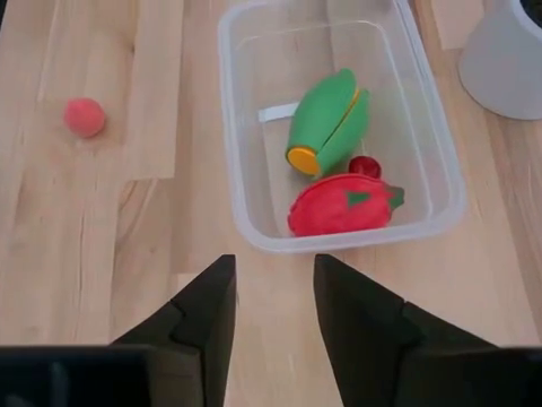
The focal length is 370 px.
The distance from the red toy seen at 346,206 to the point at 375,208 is 2 cm.
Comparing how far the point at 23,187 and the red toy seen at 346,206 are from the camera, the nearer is the red toy seen at 346,206.
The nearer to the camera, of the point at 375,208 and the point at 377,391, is the point at 377,391.
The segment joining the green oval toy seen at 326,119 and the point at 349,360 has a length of 19 cm.
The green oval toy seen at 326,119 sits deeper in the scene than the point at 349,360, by 17 cm.
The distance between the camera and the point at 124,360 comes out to 3 cm.
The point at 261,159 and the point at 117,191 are 12 cm apart.
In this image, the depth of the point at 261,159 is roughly 29 cm.
